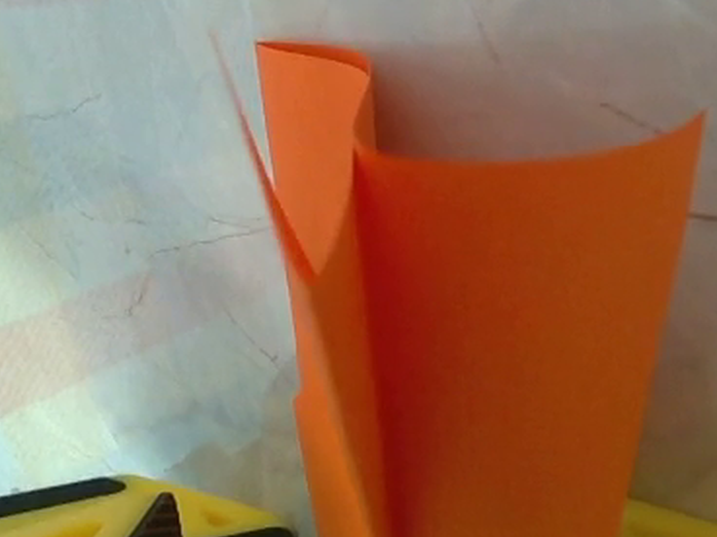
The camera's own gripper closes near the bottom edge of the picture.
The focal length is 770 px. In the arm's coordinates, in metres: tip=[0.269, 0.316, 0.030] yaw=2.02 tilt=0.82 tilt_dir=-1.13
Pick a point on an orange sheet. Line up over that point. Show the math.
Orange sheet: at (482, 302)
Where the gripper would land: (463, 455)
Gap right in the image ≈ 0.013 m
Gap up in the image ≈ 0.037 m
Image right, in the arm's axes = (cos(yaw), sin(yaw)) = (cos(2.02), sin(2.02)) = (-0.434, 0.901)
Image up, in the arm's axes = (-sin(yaw), cos(yaw)) = (-0.901, -0.434)
Move = gap right * image right + gap up * image up = 0.013 * (-0.434, 0.901) + 0.037 * (-0.901, -0.434) = (-0.039, -0.004) m
New position = tip + move = (0.269, 0.316) + (-0.039, -0.004) = (0.230, 0.312) m
Distance to move = sqrt((-0.039)^2 + (-0.004)^2) = 0.039 m
Lined up before the move (within 0.02 m)? 0.039 >= 0.02, so no
